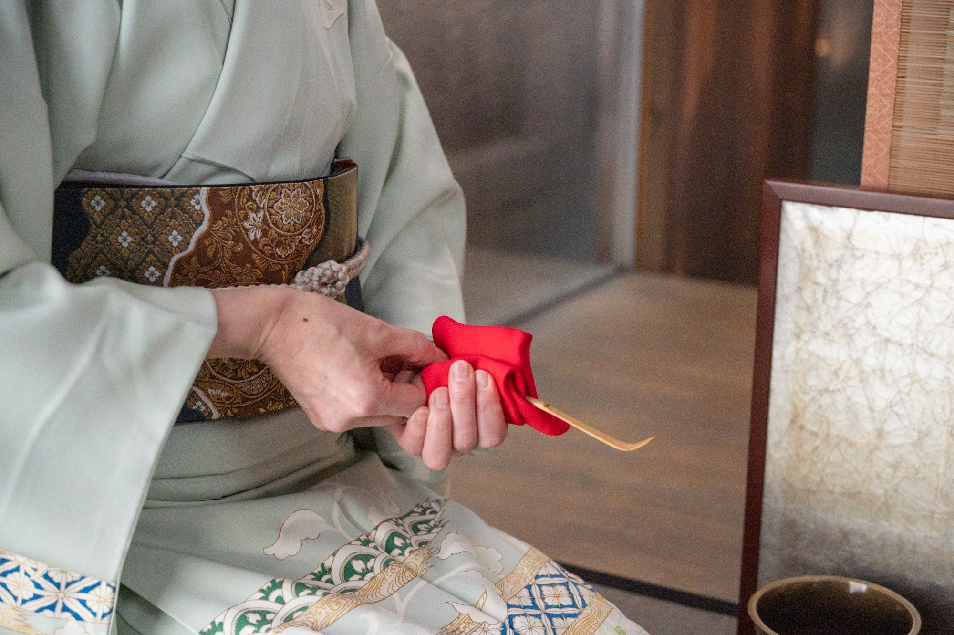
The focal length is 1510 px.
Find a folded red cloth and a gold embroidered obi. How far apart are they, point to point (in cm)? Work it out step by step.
Folded red cloth: at (495, 361), depth ≈ 102.2 cm
Gold embroidered obi: at (210, 254), depth ≈ 101.4 cm
Difference in the image plane ≈ 20.5 cm
Depth difference = 102.2 - 101.4 = 0.8 cm
Total distance = sqrt(difference in the image plane^2 + depth difference^2) = sqrt(20.5^2 + 0.8^2) = 20.5 cm
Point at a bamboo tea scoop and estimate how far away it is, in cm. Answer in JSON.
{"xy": [588, 428], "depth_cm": 101.3}
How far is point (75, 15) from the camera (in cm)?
95.3
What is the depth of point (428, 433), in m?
1.026
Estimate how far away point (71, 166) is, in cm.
98.7
